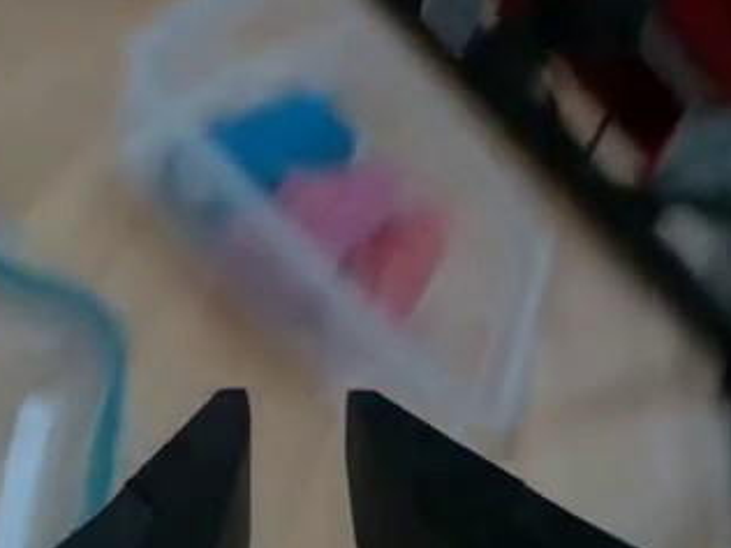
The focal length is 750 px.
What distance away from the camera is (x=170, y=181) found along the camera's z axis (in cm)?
35.5

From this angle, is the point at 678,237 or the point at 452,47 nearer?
the point at 452,47

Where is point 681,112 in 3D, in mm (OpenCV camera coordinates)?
(793, -415, 2097)

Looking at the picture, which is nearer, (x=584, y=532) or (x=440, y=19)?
(x=584, y=532)

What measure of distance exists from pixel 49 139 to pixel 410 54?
13.83 inches

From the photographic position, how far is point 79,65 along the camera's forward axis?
34.7 centimetres

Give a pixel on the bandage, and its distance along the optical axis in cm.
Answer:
[283,132], 36.6 cm

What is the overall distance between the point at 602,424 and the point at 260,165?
0.338 meters

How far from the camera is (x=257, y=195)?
0.304 meters

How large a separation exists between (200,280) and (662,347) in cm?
48.1

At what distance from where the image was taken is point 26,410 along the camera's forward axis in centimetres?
25.2

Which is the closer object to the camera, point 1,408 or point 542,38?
point 1,408

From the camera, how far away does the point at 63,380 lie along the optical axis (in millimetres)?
268

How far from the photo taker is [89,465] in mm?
261

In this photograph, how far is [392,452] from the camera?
0.085 metres

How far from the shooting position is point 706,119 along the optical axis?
206.9 centimetres

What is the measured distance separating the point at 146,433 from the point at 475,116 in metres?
0.429

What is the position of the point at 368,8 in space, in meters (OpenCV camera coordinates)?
(0.000, -0.204, 0.587)
